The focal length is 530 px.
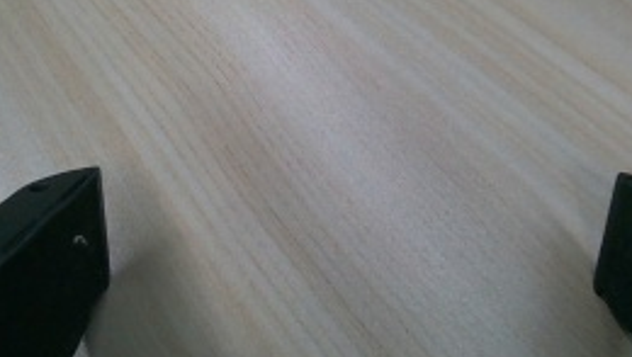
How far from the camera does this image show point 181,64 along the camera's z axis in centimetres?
11.9

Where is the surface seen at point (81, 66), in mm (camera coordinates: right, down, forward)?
(-54, -26, 119)

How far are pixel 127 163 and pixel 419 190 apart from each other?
2.37 inches

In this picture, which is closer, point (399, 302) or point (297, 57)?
point (399, 302)

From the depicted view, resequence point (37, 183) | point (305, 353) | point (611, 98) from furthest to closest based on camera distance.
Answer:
point (611, 98)
point (305, 353)
point (37, 183)

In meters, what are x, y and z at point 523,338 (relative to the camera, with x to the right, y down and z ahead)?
(0.037, 0.028, 0.096)

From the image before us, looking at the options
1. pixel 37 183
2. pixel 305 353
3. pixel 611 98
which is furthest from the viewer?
pixel 611 98

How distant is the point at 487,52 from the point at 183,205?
7.7 cm

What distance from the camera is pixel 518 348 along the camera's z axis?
95mm

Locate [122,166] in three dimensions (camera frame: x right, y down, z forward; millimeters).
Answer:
(-40, -3, 108)

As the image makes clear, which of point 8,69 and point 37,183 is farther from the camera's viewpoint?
point 8,69

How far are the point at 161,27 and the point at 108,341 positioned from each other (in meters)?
0.07

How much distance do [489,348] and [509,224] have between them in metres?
0.02

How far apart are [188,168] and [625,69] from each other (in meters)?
0.10

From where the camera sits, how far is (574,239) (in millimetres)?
104

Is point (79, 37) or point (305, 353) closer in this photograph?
point (305, 353)

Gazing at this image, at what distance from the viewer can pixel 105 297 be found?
0.10 metres

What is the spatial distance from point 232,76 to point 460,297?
0.07 m

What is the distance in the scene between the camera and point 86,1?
127 millimetres

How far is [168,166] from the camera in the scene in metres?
0.11

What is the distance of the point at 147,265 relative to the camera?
0.328ft

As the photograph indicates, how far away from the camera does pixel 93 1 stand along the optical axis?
12.7cm

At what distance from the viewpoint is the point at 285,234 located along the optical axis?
10.3cm
